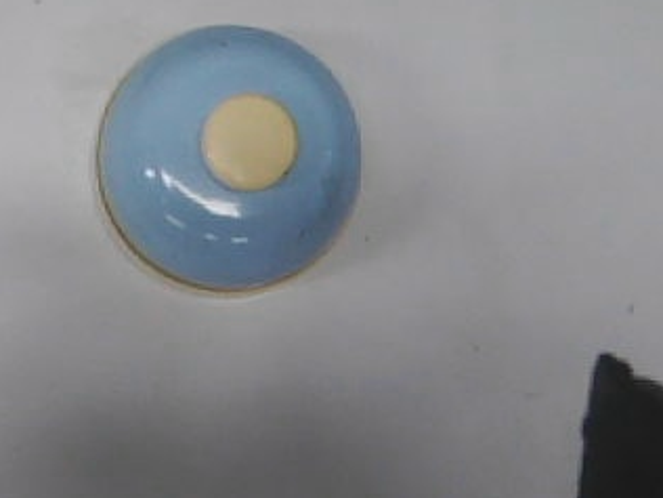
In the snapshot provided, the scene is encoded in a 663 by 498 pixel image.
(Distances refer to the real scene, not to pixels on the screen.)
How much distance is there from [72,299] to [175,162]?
50mm

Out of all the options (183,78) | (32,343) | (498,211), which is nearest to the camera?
(183,78)

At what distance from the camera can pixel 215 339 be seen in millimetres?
249

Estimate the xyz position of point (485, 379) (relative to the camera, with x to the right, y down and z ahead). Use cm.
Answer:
(3.8, 3.2, 26.2)

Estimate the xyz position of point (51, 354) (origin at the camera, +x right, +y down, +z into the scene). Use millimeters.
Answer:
(-67, 25, 241)

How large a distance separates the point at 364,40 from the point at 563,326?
88 millimetres

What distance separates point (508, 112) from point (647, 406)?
0.577 feet

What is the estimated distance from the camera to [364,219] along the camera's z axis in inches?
10.20

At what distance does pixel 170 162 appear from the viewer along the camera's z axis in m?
0.215

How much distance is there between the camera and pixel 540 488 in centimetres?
26.3

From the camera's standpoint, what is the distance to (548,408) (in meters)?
0.265

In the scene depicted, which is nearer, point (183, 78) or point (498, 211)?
point (183, 78)

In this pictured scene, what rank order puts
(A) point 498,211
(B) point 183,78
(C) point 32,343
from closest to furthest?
(B) point 183,78
(C) point 32,343
(A) point 498,211

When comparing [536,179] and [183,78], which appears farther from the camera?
[536,179]

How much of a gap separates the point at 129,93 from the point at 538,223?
0.360ft

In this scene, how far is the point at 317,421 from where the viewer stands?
253 millimetres

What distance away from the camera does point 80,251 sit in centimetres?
24.4

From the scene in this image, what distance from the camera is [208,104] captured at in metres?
0.215

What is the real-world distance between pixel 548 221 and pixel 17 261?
0.133 meters

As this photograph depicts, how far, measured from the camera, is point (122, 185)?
22.2 cm

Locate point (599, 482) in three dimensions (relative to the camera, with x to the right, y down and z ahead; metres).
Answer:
(0.027, 0.023, 0.109)

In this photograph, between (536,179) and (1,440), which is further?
(536,179)

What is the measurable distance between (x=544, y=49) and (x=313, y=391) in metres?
0.106
